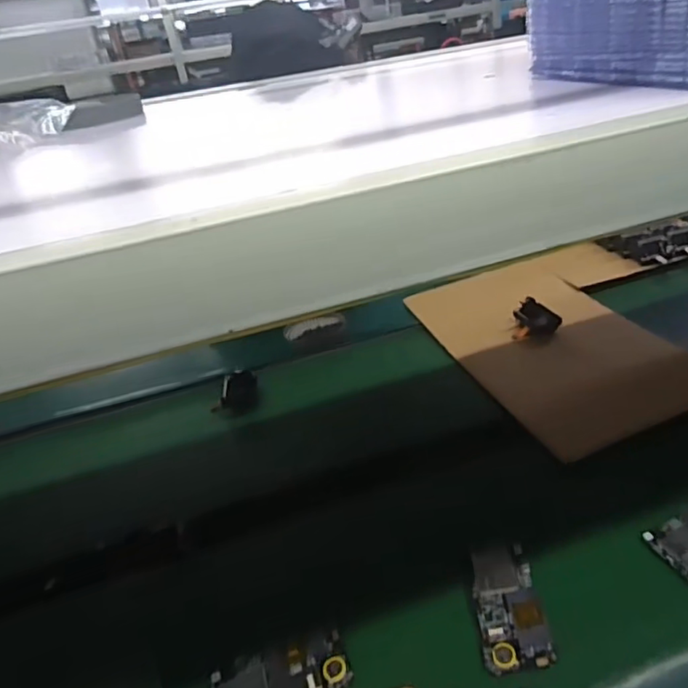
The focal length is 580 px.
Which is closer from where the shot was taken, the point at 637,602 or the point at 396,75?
the point at 637,602

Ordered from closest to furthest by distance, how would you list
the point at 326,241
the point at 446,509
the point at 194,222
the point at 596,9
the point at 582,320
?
the point at 194,222 → the point at 596,9 → the point at 326,241 → the point at 446,509 → the point at 582,320

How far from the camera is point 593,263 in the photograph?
109.9 cm

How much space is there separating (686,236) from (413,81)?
621 mm

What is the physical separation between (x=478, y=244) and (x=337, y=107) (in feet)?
2.36

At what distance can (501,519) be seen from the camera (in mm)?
754

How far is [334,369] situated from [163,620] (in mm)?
444

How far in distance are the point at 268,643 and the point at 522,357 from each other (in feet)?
1.93

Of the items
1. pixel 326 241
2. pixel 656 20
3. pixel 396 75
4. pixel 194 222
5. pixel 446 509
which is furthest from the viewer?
pixel 396 75

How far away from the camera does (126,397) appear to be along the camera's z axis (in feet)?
3.64

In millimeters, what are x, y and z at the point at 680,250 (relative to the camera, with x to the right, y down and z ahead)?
(656, -184, 1059)

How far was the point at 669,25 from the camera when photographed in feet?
1.03

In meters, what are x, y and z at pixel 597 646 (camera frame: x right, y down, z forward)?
(0.246, 0.287, 0.563)

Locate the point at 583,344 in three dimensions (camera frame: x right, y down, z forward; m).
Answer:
(0.395, -0.002, 0.918)

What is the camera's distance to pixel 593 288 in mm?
1053

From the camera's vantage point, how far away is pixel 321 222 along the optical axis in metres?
0.63

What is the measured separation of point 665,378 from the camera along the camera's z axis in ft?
2.83

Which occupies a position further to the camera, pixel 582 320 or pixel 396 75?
pixel 396 75

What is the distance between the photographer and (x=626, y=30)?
0.34 metres

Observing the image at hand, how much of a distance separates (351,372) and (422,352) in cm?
12.4

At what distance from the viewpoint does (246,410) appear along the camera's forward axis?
961mm

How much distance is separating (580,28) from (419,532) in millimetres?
602
